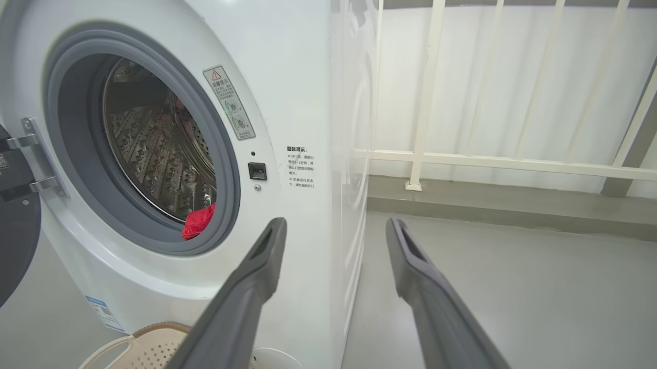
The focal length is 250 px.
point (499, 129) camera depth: 99.7 centimetres
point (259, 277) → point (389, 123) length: 108.0 centimetres
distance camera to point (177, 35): 25.6 centimetres
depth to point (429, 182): 115.8 centimetres
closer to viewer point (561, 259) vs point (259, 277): point (259, 277)
